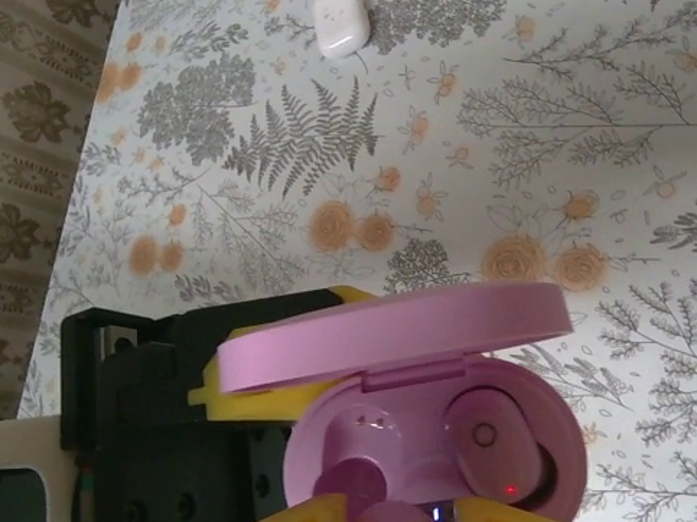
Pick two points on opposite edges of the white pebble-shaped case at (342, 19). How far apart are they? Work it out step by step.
Real size ≈ 4.5 cm
Edges: (313, 25), (369, 15)
Size in pixels = sqrt((369 - 313)^2 + (25 - 15)^2) = 57 px
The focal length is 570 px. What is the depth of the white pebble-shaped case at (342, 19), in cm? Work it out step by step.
Depth = focal length * real size / size in pixels = 570 * 4.5 / 57 = 45.0 cm
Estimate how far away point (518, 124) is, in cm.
36.9
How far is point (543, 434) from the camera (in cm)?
10.4
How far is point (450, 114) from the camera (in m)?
0.39
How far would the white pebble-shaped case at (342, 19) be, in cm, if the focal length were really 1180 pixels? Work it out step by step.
Depth = focal length * real size / size in pixels = 1180 * 4.5 / 57 = 93.2 cm
